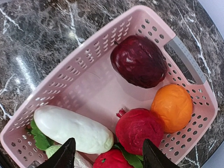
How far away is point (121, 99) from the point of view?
21.0cm

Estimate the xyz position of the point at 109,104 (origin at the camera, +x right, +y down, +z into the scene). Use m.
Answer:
(0.000, 0.036, 0.209)

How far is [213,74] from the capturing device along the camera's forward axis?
22.8cm

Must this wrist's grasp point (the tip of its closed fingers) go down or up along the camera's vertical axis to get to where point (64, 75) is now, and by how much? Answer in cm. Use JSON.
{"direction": "up", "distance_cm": 6.3}

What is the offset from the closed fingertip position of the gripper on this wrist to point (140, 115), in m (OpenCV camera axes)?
(0.042, -0.010, 0.060)

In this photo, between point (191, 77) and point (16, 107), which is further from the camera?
point (16, 107)

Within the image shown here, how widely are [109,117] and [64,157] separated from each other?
0.475 ft

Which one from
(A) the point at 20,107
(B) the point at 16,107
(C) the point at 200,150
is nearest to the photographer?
(A) the point at 20,107

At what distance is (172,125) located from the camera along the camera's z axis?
0.160 meters

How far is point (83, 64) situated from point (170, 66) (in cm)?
14.1

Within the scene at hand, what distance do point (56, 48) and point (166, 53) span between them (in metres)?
0.195

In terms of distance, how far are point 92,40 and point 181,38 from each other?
215 millimetres

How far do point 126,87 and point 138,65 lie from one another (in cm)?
7.3

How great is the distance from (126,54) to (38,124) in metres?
0.158

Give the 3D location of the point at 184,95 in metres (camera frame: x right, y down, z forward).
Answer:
(0.119, 0.018, 0.163)

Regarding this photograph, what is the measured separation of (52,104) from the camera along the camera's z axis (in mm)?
200

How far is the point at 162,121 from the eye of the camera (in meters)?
0.168

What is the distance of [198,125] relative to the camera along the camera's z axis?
0.153 m

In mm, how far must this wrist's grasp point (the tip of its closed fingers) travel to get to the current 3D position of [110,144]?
83

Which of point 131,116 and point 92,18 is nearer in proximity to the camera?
point 131,116

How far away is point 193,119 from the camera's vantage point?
17.2cm

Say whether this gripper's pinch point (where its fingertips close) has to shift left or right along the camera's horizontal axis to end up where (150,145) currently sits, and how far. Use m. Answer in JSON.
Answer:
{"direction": "right", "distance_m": 0.031}

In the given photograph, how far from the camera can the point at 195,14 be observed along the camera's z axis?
23.0 centimetres

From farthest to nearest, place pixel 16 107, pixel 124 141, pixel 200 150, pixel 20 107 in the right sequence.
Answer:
1. pixel 200 150
2. pixel 16 107
3. pixel 124 141
4. pixel 20 107

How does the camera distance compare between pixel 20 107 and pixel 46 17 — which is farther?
pixel 46 17

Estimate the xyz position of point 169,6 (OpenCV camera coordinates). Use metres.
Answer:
(0.149, -0.192, 0.225)

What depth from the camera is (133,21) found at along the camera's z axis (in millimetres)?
155
